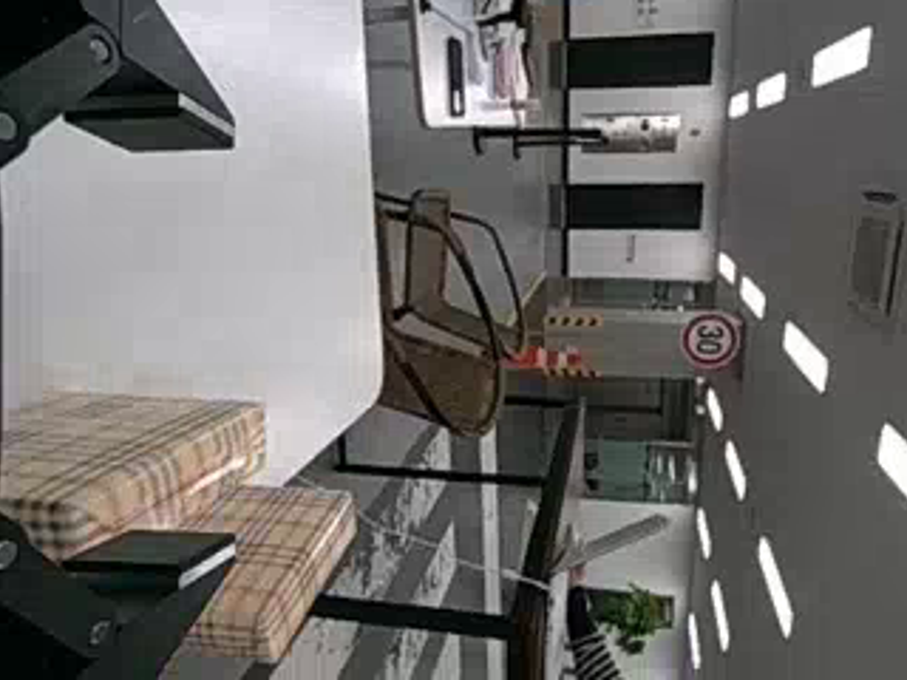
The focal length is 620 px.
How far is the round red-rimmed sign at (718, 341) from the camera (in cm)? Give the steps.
Actual span ≈ 43.9 cm
Endpoints: (684, 341), (741, 341)
Span in pixels = 741 - 684 = 57 px
Distance = focal length * actual span / span in pixels = 620 * 43.9 / 57 = 477.5 cm
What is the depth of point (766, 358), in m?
6.664
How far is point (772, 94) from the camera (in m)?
6.857
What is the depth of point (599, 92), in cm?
987.0
